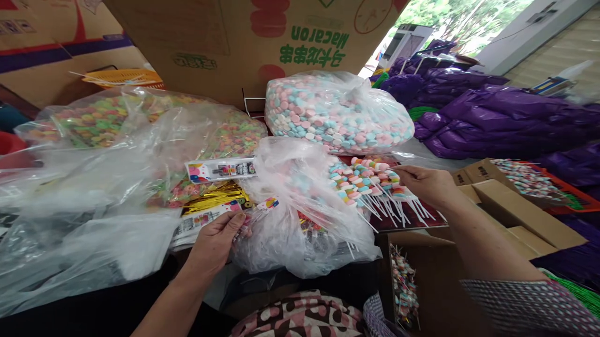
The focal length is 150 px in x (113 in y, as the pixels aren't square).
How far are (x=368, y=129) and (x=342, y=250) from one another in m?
0.419

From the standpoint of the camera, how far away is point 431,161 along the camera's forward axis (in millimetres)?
1682

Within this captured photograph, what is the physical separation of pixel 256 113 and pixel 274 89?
30.8 centimetres

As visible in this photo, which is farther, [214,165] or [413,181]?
[214,165]

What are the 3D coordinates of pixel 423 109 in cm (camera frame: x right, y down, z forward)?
(163.7, -101.7, 191.0)

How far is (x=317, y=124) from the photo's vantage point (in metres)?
0.396

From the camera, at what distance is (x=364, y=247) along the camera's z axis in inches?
11.41

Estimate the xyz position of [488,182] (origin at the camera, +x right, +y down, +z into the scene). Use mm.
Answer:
(1200, 119, 924)

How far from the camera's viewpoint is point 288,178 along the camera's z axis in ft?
0.990

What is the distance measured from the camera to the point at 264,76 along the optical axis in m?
0.487

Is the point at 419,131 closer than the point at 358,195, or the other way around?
the point at 358,195

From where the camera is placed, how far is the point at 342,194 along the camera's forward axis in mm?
351

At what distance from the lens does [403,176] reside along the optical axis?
0.981ft

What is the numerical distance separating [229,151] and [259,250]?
0.329 meters

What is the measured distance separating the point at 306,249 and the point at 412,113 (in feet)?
8.459

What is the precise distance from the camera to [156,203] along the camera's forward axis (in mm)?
295

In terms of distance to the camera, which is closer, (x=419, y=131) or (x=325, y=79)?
(x=325, y=79)

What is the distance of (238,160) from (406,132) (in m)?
0.495

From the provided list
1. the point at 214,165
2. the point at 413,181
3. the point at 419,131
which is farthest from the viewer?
the point at 419,131

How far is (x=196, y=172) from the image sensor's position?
1.037 ft

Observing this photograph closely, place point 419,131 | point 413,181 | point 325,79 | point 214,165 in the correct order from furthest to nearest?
point 419,131 → point 325,79 → point 214,165 → point 413,181

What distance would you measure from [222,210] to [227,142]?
0.252 metres

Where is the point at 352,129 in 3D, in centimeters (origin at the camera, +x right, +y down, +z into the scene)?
(15.0, -14.5, 40.5)
